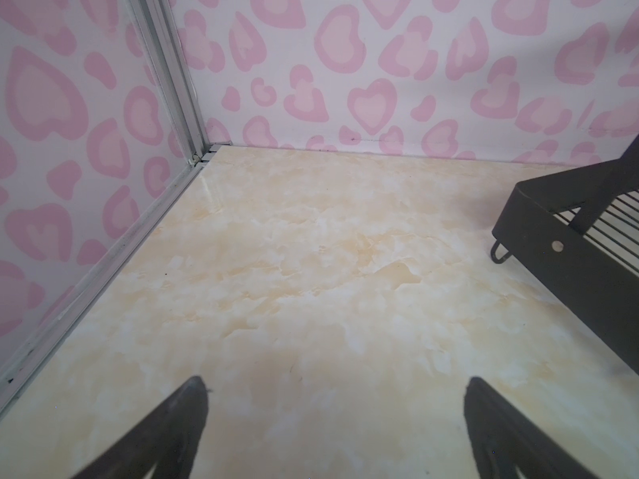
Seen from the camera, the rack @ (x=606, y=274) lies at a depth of 170mm.
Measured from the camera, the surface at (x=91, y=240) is 326mm away.
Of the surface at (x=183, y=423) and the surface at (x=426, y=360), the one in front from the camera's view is the surface at (x=183, y=423).
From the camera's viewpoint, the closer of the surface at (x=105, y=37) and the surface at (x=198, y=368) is the surface at (x=198, y=368).
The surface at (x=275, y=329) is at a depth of 218mm.
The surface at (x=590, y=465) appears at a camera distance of 150mm.
